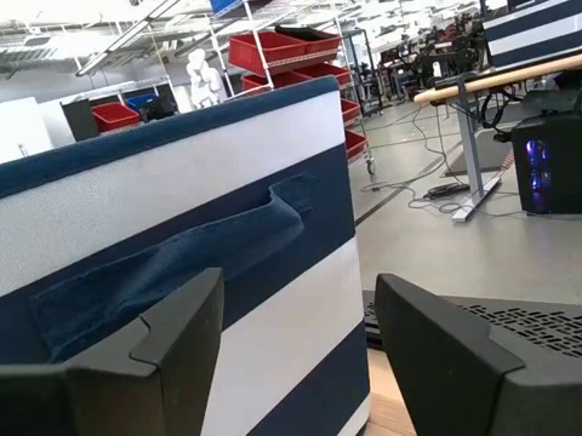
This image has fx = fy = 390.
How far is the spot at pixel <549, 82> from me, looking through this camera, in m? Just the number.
2.42
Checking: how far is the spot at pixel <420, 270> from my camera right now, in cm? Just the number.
205
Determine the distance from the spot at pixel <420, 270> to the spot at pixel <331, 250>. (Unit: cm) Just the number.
192
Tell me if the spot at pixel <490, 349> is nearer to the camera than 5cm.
no
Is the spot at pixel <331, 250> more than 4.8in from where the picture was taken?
yes
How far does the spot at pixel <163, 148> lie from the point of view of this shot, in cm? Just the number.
16
